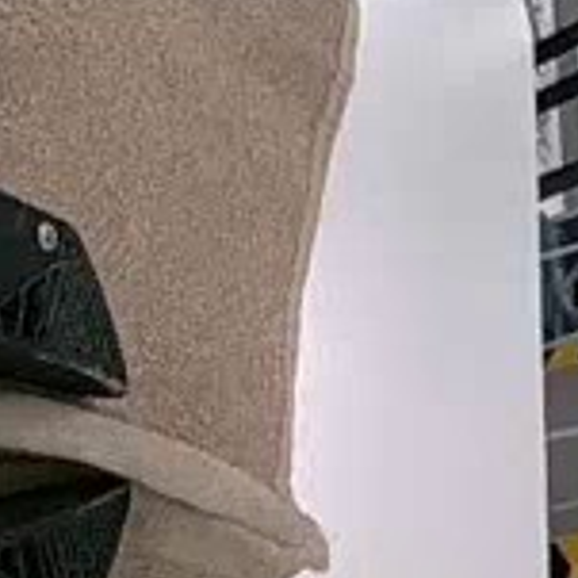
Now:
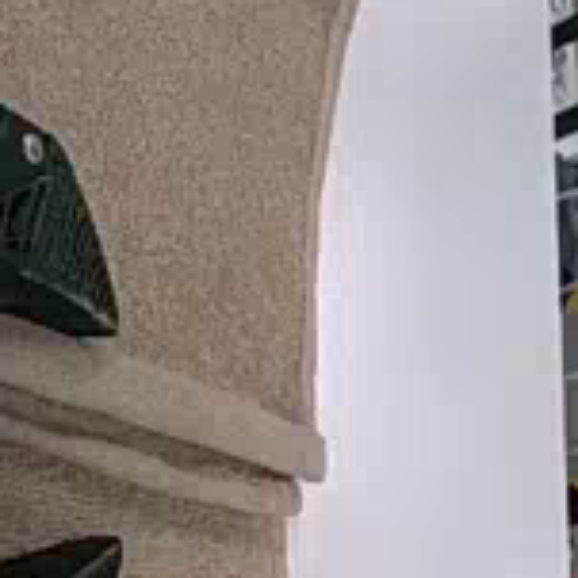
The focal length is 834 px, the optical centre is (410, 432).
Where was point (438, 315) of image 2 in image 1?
[422, 413]
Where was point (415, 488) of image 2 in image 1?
out of view
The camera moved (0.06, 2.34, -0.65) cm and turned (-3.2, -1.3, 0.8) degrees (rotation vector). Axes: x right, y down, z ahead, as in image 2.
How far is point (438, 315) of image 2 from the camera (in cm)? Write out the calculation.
In image 1: (422, 413)
Lens distortion: small
Without the rotation = (422, 413) rotated by (3.2, 1.3, -0.8) degrees = (440, 366)
Disparity in y = 366 - 315 = 51 px
Pixels from centre = 366 - 432 = -66 px
Depth = (focal length × move down - pixels from centre × move ahead) / disparity = (834 × 2.34 - (-66) × (-0.65)) / 51 = (1951.56 - 42.9) / 51 = 1908.66 / 51 = 37.4 cm
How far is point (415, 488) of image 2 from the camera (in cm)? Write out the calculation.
In image 1: out of view, so can't triangulate
Depth ≈ 32.9 cm
